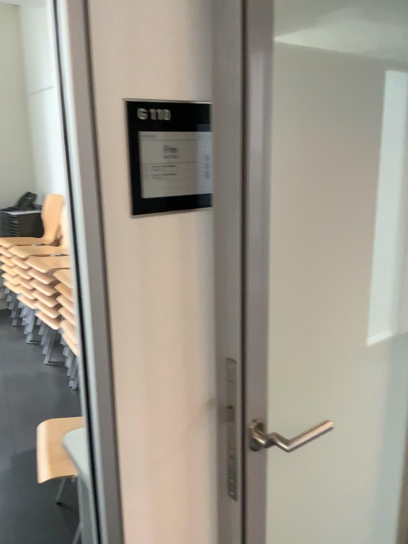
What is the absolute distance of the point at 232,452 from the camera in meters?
1.06

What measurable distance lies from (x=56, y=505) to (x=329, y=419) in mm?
1520

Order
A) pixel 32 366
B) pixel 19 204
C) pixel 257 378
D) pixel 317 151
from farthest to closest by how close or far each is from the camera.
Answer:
pixel 32 366 > pixel 19 204 > pixel 317 151 > pixel 257 378

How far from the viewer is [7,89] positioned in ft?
7.57

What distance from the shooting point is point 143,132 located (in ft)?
3.03

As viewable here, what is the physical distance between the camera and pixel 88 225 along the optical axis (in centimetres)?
91

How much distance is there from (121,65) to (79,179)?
22 cm

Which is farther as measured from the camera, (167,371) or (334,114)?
(334,114)

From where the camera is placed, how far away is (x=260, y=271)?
937 millimetres

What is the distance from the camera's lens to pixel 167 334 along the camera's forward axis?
3.44 ft

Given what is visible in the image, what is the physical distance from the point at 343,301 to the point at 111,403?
2.31 feet

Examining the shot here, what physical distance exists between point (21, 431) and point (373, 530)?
1912mm

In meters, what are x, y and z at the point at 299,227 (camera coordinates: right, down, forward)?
(0.23, -0.11, 1.21)

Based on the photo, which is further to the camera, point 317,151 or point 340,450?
point 340,450

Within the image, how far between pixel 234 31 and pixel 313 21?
1.24 feet

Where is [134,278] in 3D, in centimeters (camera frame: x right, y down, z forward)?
(-14, 1, 98)

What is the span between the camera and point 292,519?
1439 millimetres

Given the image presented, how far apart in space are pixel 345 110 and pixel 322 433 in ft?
2.61

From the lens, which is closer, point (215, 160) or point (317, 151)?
point (215, 160)

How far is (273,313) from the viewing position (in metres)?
1.23

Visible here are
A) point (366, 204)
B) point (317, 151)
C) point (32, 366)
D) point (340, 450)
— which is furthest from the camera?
point (32, 366)

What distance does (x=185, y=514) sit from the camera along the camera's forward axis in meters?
1.19

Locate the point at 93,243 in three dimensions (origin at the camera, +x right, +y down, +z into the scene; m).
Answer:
(-0.21, -0.05, 0.92)
